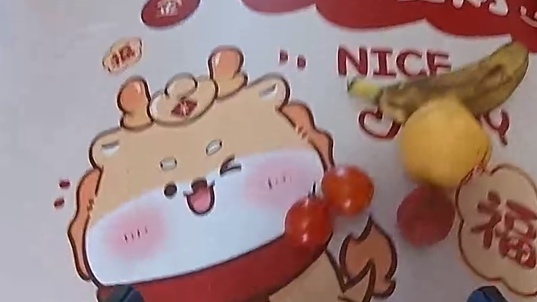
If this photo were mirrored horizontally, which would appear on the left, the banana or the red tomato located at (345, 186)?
the banana

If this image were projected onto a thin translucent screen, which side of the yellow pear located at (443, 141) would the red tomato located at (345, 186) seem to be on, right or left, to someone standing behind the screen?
right

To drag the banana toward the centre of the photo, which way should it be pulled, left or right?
left

